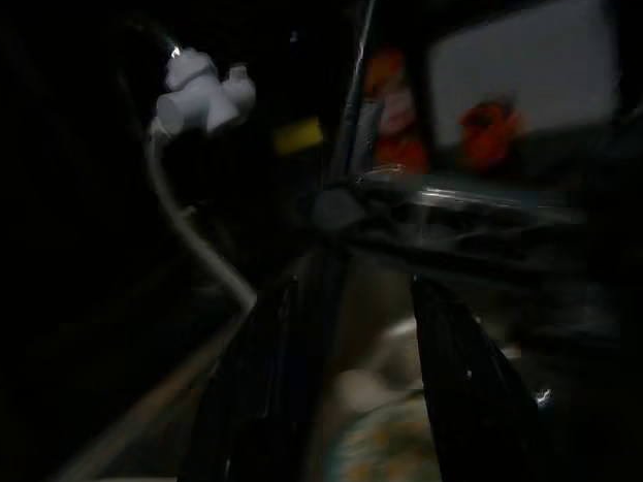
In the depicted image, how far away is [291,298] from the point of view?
0.093 m

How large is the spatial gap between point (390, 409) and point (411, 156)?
370 millimetres

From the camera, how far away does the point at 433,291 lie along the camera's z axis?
0.312 feet

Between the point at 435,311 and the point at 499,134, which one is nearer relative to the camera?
the point at 435,311

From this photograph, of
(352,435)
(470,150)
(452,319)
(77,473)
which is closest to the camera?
(452,319)

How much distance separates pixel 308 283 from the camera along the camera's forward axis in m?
0.099

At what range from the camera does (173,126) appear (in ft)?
0.976

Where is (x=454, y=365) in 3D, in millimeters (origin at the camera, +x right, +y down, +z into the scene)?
(26, 25, 80)

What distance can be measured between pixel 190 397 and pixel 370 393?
242mm

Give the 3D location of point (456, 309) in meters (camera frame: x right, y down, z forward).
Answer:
(0.030, 0.015, 0.091)

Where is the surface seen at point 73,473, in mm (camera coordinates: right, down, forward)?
(-203, 190, 330)

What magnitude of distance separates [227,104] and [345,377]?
390 mm

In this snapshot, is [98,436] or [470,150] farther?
[470,150]

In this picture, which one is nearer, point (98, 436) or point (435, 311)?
point (435, 311)

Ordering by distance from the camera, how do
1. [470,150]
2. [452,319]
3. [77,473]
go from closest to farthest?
[452,319], [77,473], [470,150]

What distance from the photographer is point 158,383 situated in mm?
404

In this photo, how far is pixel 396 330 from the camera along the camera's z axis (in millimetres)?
625

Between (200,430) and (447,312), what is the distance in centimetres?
5.5

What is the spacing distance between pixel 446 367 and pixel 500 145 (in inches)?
23.47

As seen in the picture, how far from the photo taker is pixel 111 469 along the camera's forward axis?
1.116ft

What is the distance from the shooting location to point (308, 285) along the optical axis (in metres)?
0.101

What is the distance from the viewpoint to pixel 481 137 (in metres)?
0.612

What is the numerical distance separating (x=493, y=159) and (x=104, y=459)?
1.976 feet
